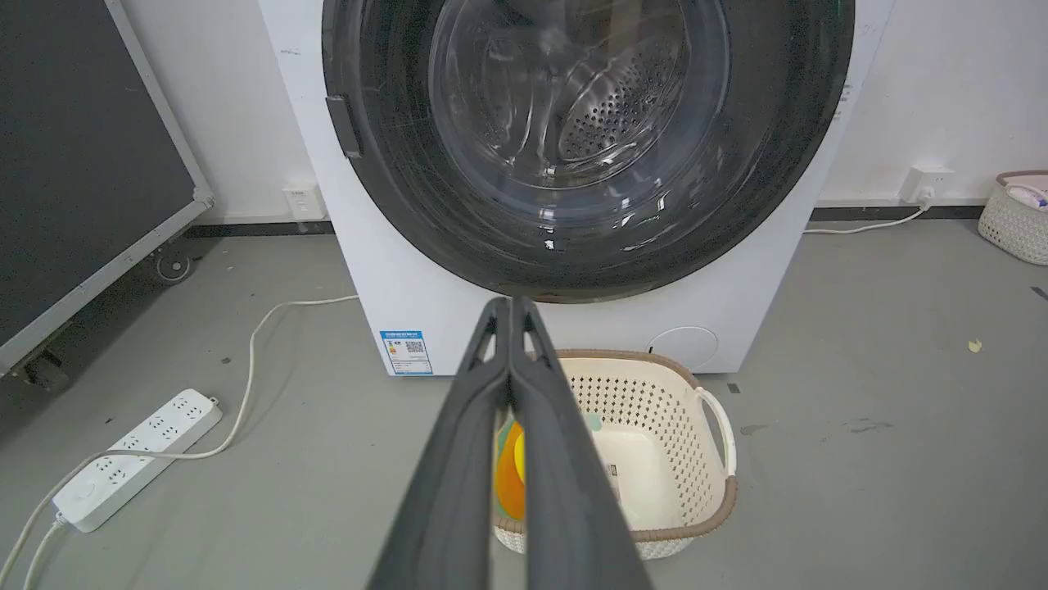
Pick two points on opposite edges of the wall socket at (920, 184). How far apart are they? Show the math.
Physical span ≈ 11.9 cm
Edges: (903, 183), (949, 186)
Span in pixels = √((949 - 903)² + (186 - 183)²) = 46 px
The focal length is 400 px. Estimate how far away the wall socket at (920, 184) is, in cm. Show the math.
Depth = focal length · physical span / span in pixels = 400 · 11.9 / 46 = 103.5 cm
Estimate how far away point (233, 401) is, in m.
0.727
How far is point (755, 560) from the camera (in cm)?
48.3
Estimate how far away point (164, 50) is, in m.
0.883
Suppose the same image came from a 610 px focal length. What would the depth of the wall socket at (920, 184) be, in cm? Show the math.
Depth = focal length · physical span / span in pixels = 610 · 11.9 / 46 = 157.8 cm
